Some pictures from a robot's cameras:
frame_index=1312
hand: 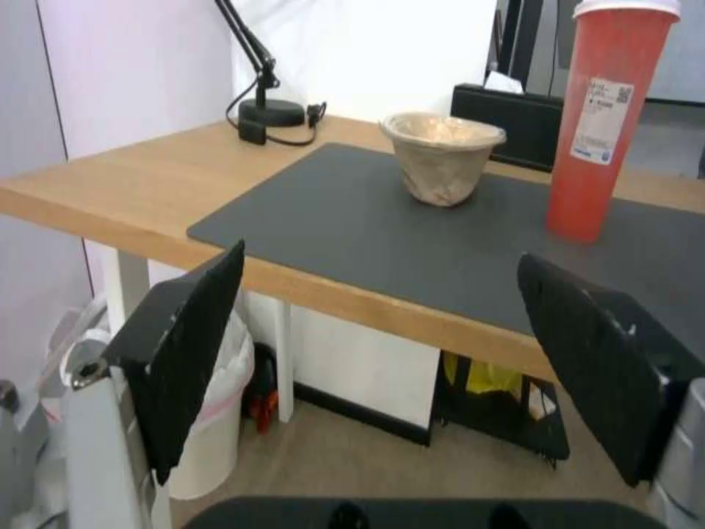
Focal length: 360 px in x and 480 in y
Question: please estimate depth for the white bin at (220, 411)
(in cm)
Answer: about 89.0 cm

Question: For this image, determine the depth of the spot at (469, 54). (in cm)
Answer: about 80.3 cm

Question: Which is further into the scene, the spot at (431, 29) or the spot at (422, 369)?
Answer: the spot at (422, 369)

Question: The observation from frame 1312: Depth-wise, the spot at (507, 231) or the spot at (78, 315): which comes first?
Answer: the spot at (507, 231)

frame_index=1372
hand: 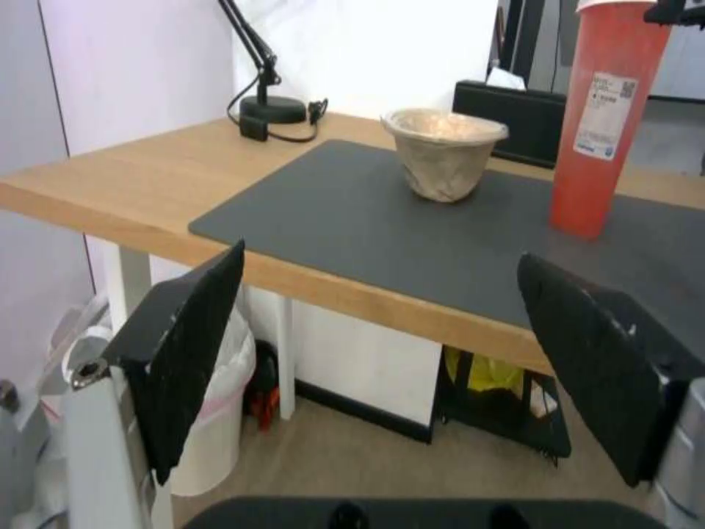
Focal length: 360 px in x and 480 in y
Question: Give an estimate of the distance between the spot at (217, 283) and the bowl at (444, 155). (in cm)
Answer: about 33.1 cm

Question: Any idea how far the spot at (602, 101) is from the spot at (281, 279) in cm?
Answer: about 33.6 cm

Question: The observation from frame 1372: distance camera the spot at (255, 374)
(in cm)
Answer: about 117.2 cm

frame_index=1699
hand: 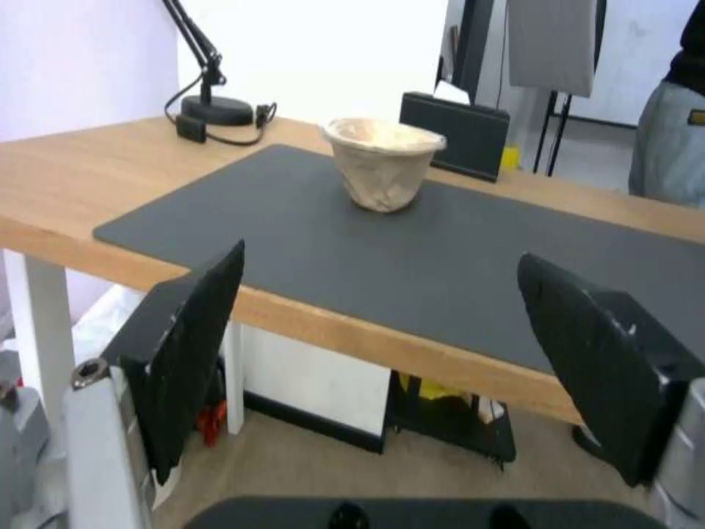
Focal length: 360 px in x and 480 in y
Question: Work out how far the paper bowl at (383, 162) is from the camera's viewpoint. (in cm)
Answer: about 38.3 cm

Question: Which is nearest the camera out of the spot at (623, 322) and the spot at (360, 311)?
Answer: the spot at (623, 322)

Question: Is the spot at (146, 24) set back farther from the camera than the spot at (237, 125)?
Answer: yep

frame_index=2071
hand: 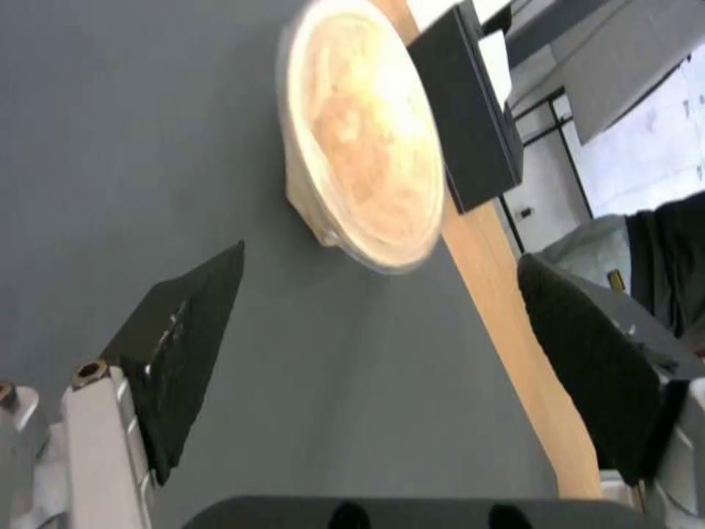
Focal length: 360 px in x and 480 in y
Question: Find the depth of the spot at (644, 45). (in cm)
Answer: about 129.7 cm

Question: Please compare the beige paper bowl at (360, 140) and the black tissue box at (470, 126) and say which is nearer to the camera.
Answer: the beige paper bowl

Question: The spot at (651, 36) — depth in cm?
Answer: about 127.9 cm

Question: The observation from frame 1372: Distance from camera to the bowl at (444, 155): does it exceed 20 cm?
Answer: yep

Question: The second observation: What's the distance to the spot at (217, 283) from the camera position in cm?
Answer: about 11.0 cm

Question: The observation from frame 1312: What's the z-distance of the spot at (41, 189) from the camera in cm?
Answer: about 39.5 cm

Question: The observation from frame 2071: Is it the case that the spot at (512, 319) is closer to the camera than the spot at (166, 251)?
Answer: nope

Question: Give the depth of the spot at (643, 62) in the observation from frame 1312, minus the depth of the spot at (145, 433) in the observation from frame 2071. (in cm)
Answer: 25.3 cm

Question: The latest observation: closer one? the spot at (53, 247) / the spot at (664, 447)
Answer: the spot at (664, 447)

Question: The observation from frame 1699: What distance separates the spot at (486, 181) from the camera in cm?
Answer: about 66.6 cm

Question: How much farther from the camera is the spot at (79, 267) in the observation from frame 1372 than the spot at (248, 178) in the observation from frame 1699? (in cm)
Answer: 43.0 cm

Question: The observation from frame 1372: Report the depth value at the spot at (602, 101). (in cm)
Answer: about 34.7 cm

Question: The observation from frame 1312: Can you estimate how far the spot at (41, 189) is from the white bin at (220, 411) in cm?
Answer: about 60.0 cm

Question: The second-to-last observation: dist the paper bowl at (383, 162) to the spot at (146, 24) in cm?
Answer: about 80.5 cm

